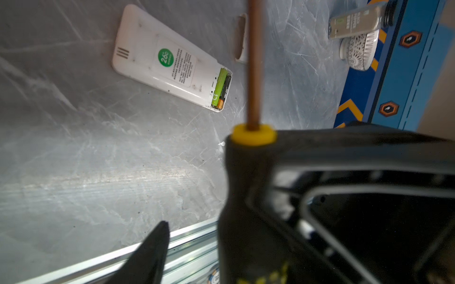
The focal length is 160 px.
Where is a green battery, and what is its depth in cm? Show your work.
Position in the image: (223, 72)
Endpoints: (213, 105), (224, 69)
Apparent span = √((224 − 213)² + (105 − 69)²) = 38 px
Actual span ≈ 4.5 cm
Distance from the camera = focal length × actual span / apparent span = 160 × 4.5 / 38 = 18.9 cm
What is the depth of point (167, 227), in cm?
9.1
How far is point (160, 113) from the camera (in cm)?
17.8
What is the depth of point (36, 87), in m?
0.118
